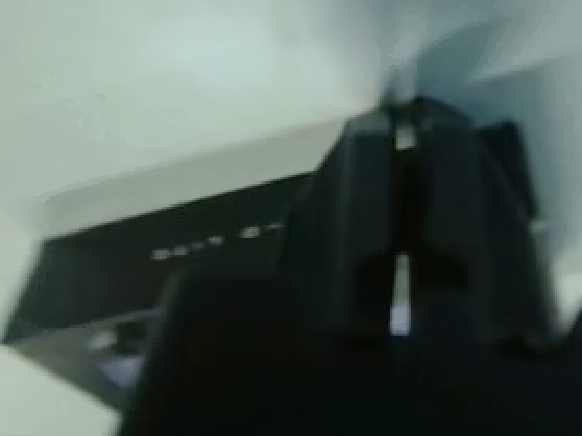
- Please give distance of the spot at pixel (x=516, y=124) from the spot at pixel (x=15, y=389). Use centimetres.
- About 19.6 centimeters apart.
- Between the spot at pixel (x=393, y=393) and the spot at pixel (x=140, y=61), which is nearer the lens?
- It's the spot at pixel (x=393, y=393).
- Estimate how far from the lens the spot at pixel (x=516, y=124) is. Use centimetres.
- The depth is 12.9 centimeters.
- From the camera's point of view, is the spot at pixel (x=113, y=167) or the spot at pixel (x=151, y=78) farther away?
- The spot at pixel (x=113, y=167), I'd say.
